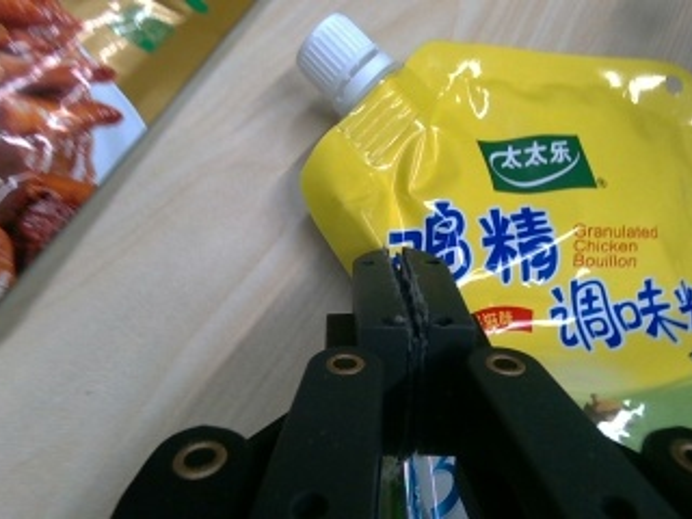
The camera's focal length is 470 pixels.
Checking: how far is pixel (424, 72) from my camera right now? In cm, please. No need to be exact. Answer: 13 centimeters
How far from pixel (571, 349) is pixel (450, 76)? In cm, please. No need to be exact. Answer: 8 centimeters
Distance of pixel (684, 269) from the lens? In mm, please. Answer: 133 millimeters
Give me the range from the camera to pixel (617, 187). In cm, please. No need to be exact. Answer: 14 centimeters
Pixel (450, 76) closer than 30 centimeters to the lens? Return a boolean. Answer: True
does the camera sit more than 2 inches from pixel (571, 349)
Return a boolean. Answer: True
